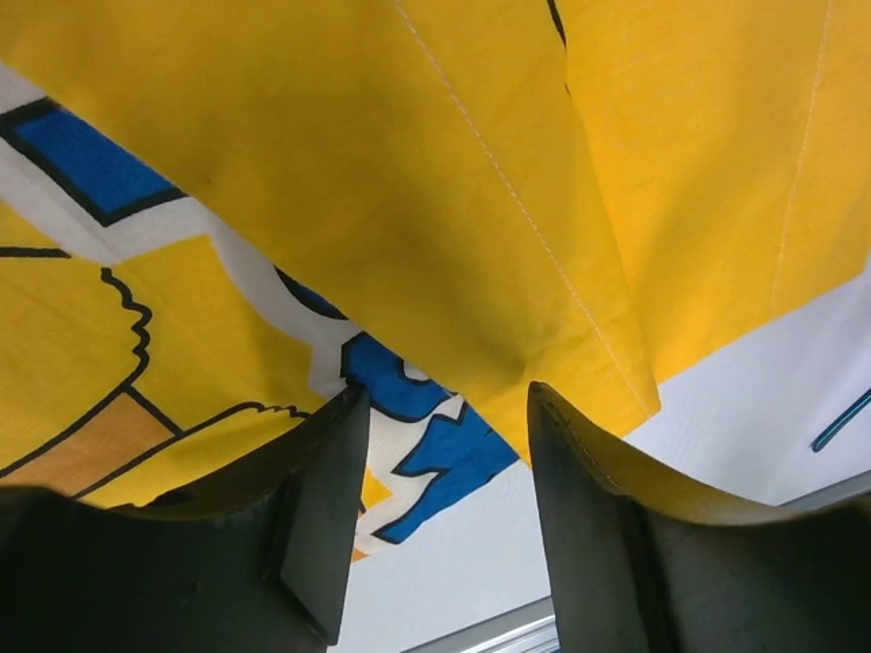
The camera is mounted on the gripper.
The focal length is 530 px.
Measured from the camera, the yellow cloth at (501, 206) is 119 mm away.
